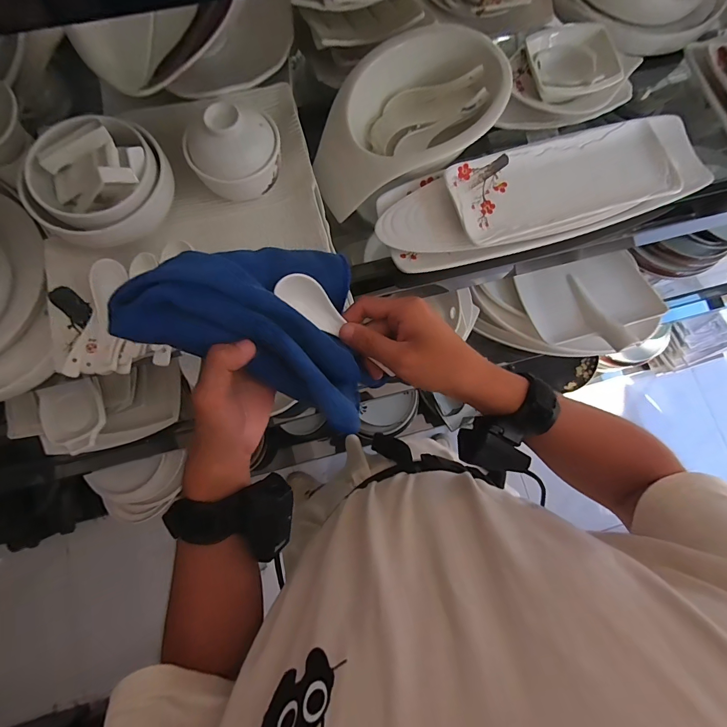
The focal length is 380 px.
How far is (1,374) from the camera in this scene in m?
0.446

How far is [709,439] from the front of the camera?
1438 millimetres

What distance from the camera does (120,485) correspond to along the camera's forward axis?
3.838 feet

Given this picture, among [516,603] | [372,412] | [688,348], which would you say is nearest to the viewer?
[516,603]

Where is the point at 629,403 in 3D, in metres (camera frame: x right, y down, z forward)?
(1.052, 0.157, 1.483)

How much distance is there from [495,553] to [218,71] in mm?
695

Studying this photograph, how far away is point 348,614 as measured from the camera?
243 mm

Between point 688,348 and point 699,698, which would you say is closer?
point 699,698

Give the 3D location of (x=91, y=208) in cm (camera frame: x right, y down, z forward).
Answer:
(-28.9, -16.5, 40.0)

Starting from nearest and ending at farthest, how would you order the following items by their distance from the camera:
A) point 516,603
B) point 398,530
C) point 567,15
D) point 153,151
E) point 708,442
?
point 516,603, point 398,530, point 153,151, point 567,15, point 708,442

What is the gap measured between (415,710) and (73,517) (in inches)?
58.17

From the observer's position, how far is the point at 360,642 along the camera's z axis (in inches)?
8.59

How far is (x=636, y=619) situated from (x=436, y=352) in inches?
7.60

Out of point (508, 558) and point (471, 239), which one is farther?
point (471, 239)

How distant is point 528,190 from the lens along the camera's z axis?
1.609 ft

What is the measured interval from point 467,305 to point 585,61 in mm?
385

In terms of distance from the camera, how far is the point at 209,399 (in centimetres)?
25.9

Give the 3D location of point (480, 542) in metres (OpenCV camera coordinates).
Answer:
(0.084, 0.128, 0.268)

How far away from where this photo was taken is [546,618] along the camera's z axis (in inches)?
7.77

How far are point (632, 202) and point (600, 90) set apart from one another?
0.182 m

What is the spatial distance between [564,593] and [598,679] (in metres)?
0.046

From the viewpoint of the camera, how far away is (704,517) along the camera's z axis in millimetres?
257

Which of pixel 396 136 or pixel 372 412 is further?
pixel 372 412
